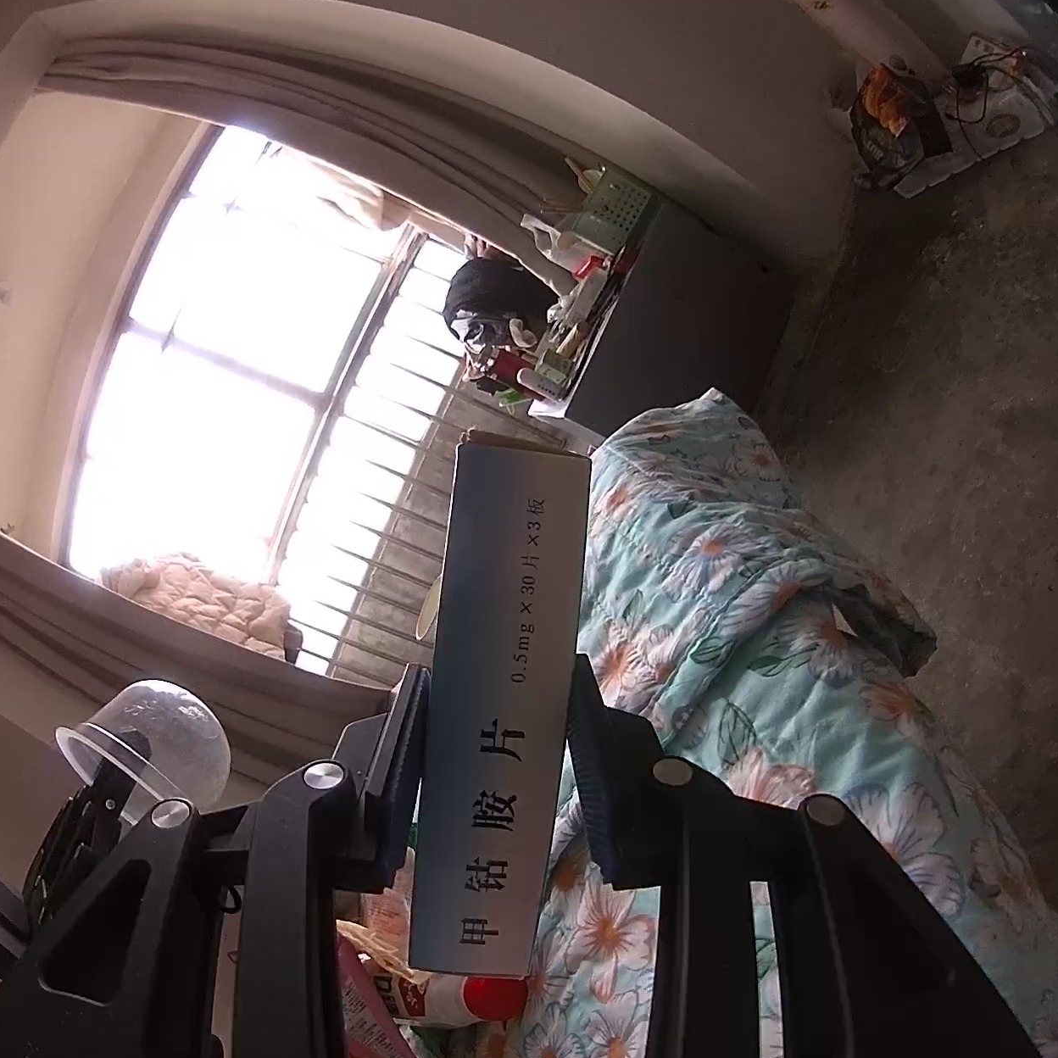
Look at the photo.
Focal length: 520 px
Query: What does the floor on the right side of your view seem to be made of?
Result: Bare concrete
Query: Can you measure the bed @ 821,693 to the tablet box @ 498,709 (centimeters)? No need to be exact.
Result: 16 centimetres
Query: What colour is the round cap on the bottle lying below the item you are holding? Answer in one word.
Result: Red
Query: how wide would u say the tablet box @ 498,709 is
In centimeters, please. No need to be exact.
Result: 3 centimetres
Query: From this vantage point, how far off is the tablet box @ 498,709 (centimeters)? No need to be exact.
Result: 9 centimetres
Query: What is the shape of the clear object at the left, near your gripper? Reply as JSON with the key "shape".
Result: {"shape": "dome"}
